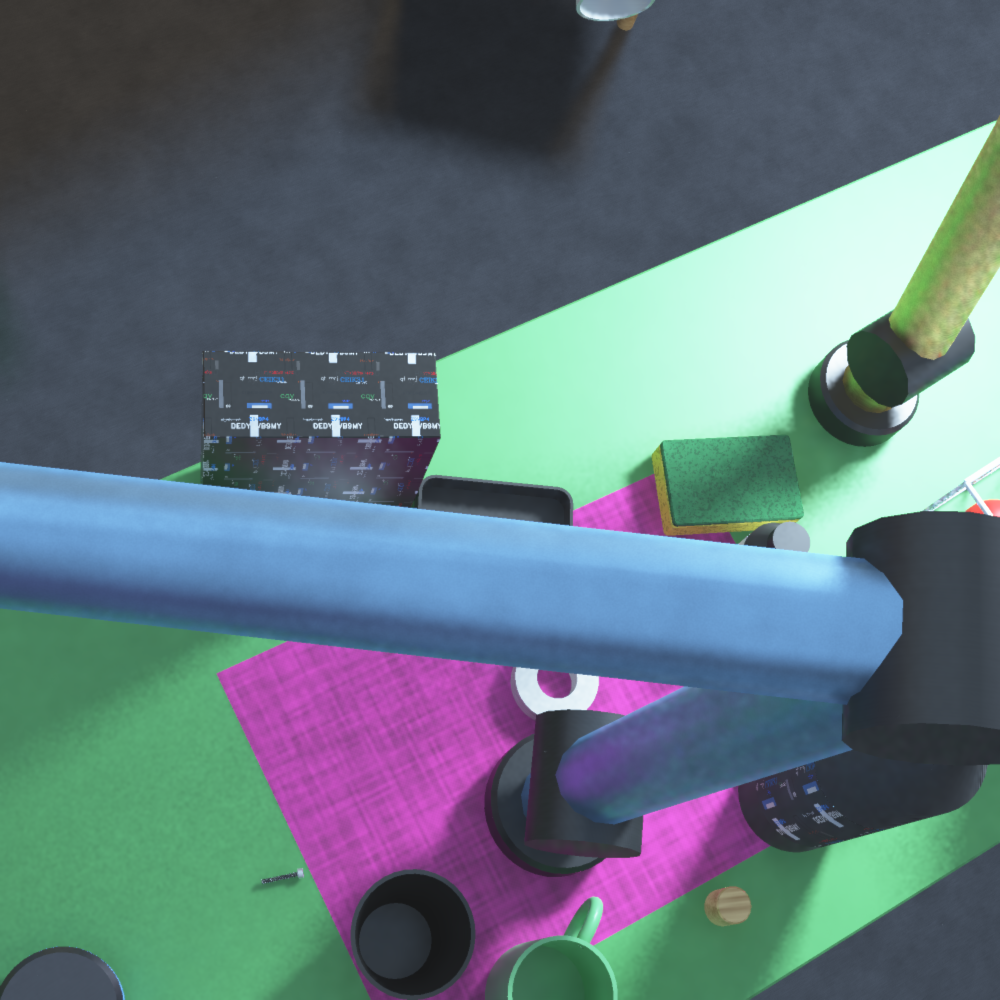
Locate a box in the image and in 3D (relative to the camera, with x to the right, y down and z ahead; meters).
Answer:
[320, 423], at (-0.116, -0.049, 0.977)

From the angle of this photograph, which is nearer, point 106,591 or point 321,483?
point 106,591

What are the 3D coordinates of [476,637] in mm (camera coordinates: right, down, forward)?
(-10, 56, 614)

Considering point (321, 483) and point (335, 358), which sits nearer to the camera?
point (335, 358)

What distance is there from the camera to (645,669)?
0.617 m

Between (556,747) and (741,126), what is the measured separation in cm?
167.9

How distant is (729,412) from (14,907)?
68.3 cm

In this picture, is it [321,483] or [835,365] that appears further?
[835,365]

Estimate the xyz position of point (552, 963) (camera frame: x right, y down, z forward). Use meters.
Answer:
(0.038, 0.339, 1.110)

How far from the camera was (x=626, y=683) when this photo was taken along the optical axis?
119.4 centimetres

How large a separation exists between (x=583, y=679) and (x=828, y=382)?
33.6cm

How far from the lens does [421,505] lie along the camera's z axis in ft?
3.956

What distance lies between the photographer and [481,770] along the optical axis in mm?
1150

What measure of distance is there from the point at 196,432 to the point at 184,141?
46.7 centimetres

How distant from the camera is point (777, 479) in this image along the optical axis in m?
1.242

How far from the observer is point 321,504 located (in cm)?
62.9

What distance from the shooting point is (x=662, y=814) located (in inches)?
45.90

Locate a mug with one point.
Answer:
(556, 965)

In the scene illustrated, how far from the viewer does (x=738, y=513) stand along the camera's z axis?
122.5cm
